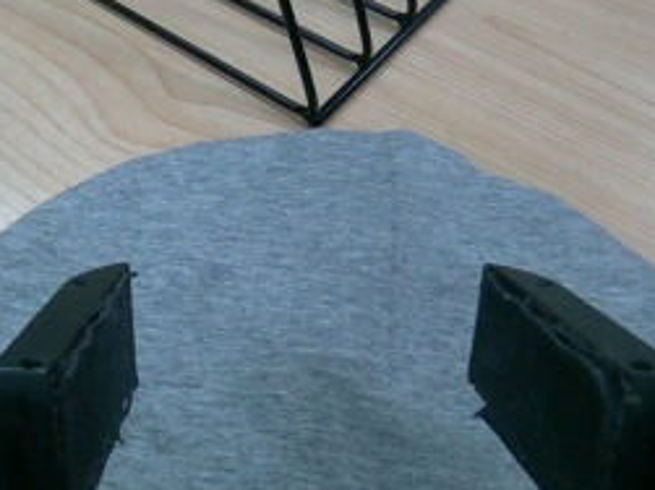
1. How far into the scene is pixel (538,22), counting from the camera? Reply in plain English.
From where the picture was taken, pixel (538,22) is about 23.6cm away.
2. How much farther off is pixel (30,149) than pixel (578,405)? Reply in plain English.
Relative to pixel (578,405), pixel (30,149) is further back by 9.6cm.
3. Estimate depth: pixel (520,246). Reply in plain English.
Seen from the camera, pixel (520,246) lies at a depth of 16.7cm.
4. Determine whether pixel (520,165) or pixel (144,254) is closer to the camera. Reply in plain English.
Of pixel (520,165) and pixel (144,254), the shallower in depth is pixel (144,254).
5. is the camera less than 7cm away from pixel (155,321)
No.
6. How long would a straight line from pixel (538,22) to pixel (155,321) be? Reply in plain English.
Pixel (155,321) lies at a distance from pixel (538,22) of about 18.9cm.
